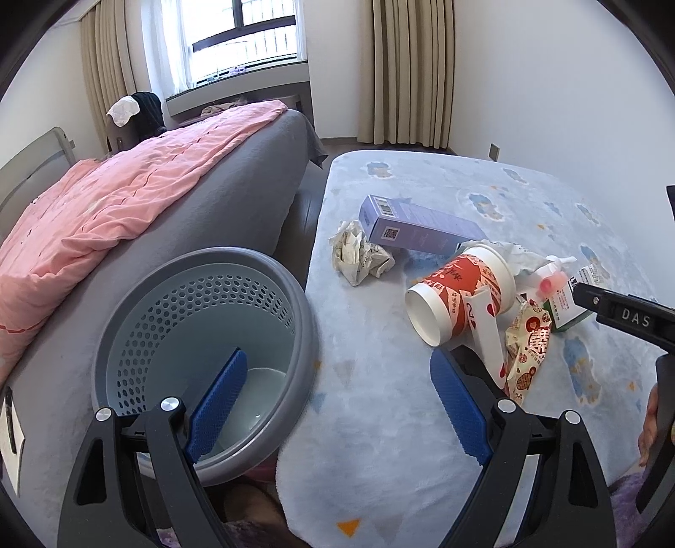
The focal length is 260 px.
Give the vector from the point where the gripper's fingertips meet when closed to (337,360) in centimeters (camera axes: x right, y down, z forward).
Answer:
(-0.1, 2.6, 8.2)

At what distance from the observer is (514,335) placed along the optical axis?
0.203 meters

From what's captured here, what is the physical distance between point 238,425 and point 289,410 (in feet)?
0.981

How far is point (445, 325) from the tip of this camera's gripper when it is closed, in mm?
95

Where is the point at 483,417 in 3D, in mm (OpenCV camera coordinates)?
(46, 41, 66)

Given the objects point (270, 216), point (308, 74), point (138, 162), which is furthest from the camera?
point (308, 74)

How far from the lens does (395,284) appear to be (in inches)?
10.52

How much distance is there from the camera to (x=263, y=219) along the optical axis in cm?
63.6

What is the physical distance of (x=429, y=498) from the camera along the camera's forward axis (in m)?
0.130

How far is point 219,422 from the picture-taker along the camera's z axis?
0.079 m

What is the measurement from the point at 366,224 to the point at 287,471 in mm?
227

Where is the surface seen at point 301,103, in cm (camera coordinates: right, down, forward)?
(-32.0, -157.5, 179.3)

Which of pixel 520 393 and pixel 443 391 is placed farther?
pixel 520 393

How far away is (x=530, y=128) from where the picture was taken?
0.743 m

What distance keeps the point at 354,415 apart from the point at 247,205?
20.25 inches

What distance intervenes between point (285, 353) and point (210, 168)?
1.397 feet

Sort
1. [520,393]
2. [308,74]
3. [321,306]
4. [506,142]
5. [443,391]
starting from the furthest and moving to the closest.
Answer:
[308,74]
[506,142]
[321,306]
[520,393]
[443,391]

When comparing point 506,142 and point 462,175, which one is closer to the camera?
point 462,175

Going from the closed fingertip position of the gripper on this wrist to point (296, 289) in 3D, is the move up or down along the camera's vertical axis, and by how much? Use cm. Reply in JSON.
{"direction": "up", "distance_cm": 3.3}

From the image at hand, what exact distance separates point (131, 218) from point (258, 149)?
43.4cm

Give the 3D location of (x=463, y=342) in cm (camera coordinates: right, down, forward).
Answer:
(11.4, 5.0, 21.5)

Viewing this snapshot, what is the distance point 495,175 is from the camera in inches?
18.40

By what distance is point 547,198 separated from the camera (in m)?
0.409

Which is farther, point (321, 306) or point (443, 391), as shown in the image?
point (321, 306)

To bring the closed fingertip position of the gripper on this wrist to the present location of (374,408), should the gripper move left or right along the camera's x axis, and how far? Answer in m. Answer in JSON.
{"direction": "right", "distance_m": 0.028}

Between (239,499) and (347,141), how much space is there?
223.1 cm

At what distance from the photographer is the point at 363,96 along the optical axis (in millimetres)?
1500
